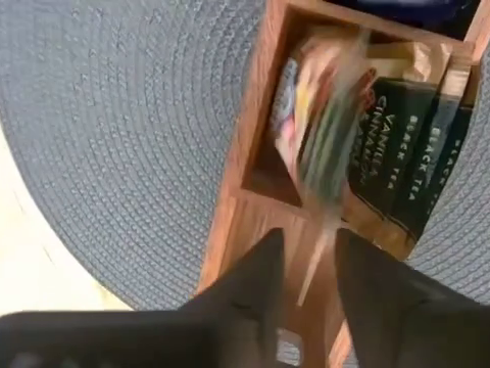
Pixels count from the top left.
the dark packet seen at (443, 133) distance (gripper tips) ... 5 cm.
forward reach from the gripper tips to the wooden tray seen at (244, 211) ... 5 cm.
the wooden tray left/right of gripper ... Left.
